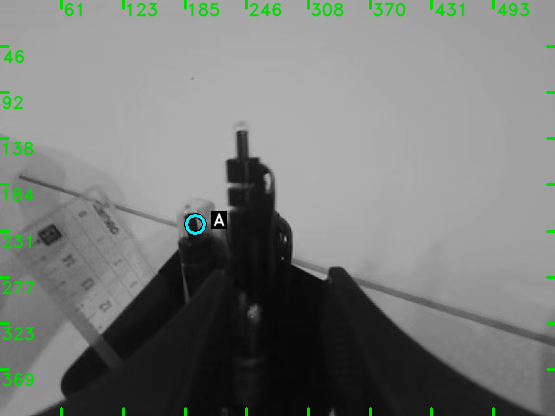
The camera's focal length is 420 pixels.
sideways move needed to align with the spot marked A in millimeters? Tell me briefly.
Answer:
It comes to 27 mm to the left.
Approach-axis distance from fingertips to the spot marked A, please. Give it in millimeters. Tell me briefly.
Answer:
32 mm ahead.
